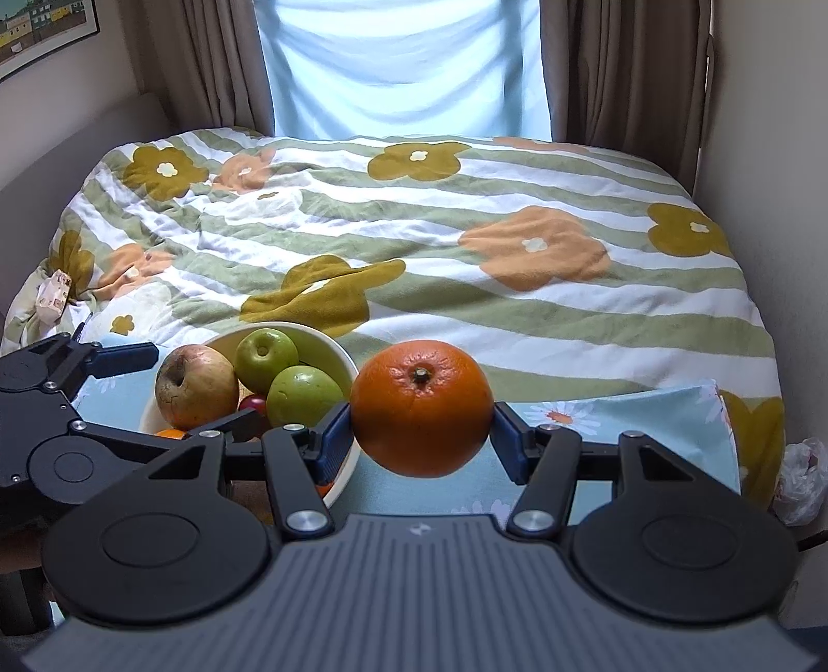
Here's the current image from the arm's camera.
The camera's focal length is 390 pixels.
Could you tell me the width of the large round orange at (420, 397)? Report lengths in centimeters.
4.7cm.

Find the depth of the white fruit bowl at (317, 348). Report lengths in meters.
0.301m.

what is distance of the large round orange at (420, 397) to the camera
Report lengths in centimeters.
11.7cm.

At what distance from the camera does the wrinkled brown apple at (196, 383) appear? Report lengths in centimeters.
24.0cm.

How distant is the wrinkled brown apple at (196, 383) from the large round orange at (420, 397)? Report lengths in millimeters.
203mm.

